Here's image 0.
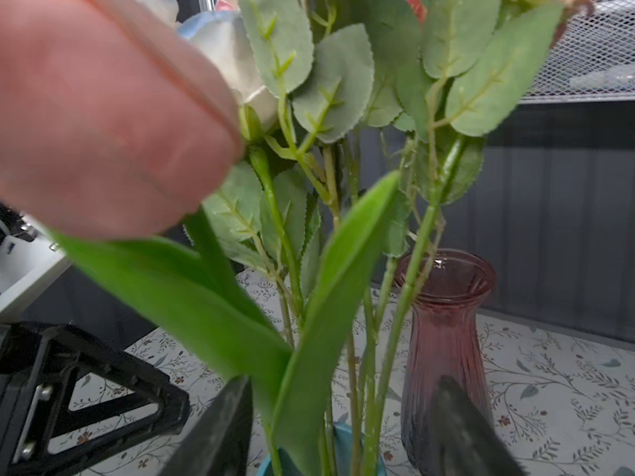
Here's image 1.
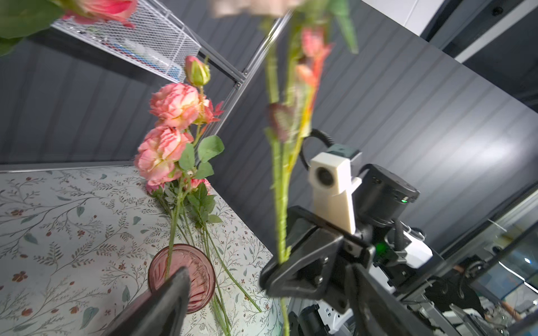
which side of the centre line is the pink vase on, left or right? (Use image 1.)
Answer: Left.
